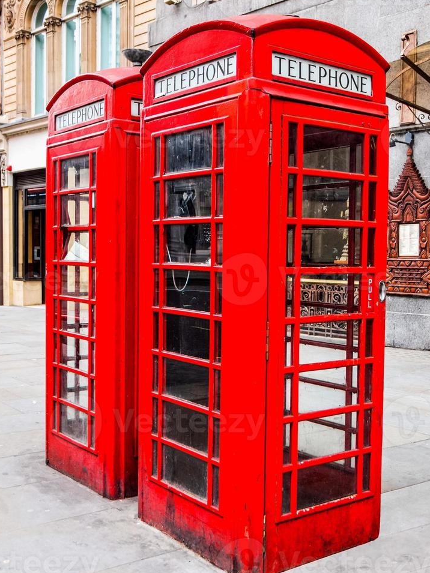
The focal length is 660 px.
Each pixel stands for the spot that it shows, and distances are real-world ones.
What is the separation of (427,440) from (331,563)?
280 centimetres

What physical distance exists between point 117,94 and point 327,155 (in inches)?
61.7

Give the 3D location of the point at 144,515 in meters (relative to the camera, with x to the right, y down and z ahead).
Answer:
(-0.43, 1.41, 4.04)

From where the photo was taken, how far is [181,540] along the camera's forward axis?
3.74 meters

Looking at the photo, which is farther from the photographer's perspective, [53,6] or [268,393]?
[53,6]

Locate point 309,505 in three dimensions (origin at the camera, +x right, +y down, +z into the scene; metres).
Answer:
(0.51, 1.18, 3.54)

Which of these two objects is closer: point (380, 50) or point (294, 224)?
point (294, 224)

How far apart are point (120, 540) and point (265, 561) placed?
93 cm

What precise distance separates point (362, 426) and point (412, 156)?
8.17 metres

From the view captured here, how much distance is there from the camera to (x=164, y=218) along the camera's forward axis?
378 cm

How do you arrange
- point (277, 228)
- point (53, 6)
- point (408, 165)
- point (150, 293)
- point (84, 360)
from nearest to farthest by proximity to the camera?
1. point (277, 228)
2. point (150, 293)
3. point (84, 360)
4. point (408, 165)
5. point (53, 6)

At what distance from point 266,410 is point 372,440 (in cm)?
82

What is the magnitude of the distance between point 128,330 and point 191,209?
116 centimetres

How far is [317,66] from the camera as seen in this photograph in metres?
3.44

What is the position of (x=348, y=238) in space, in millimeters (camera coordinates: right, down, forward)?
(756, -273, 3747)

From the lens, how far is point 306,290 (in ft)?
13.2

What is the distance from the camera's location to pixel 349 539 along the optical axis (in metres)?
3.73

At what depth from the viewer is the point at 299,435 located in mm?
3787

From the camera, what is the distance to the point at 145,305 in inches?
156

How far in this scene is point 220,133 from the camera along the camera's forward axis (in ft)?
11.1

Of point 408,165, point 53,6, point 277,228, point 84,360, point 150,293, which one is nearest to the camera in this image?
point 277,228

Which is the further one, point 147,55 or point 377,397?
point 147,55

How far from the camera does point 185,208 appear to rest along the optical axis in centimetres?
368
